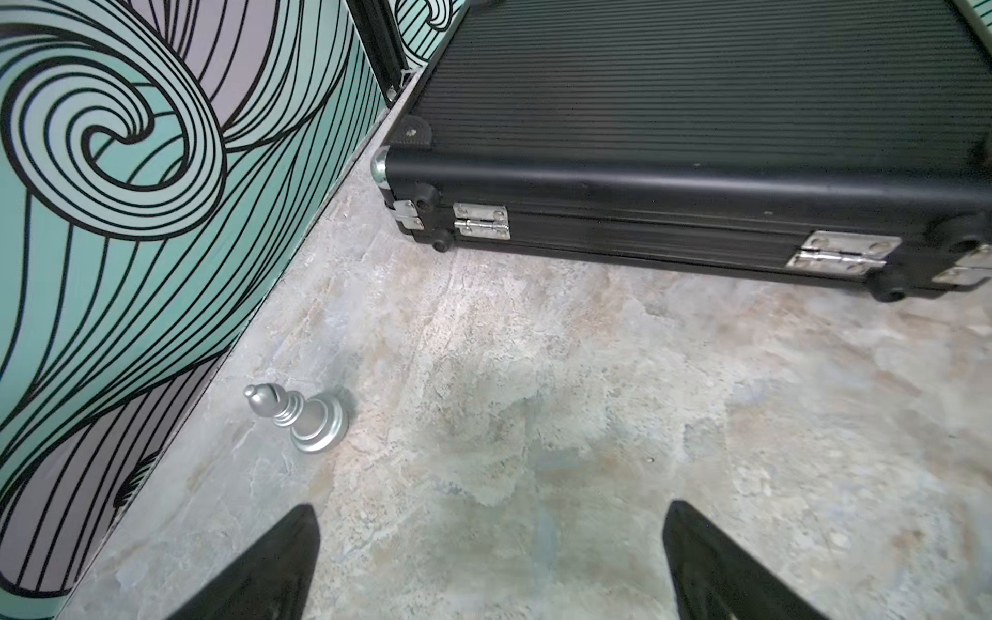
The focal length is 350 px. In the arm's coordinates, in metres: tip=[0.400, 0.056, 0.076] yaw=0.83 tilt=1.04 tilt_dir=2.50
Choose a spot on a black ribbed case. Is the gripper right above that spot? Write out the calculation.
Black ribbed case: at (698, 107)
Where the gripper would land: (516, 526)
Error right in the picture ≈ 0.105 m
Error up in the picture ≈ 0.168 m
Picture right, in the arm's axes = (cos(yaw), sin(yaw)) = (cos(0.83), sin(0.83)) = (0.675, 0.738)
Picture up, in the arm's axes = (-sin(yaw), cos(yaw)) = (-0.738, 0.675)
Move = error right × picture right + error up × picture up = 0.105 × (0.675, 0.738) + 0.168 × (-0.738, 0.675) = (-0.053, 0.191) m
Goal = tip + move = (0.400, 0.056) + (-0.053, 0.191) = (0.347, 0.247) m
Length of the move = √((-0.053)² + 0.191²) = 0.198 m
Lined up (within 0.02 m)? 0.198 ≥ 0.02, so no
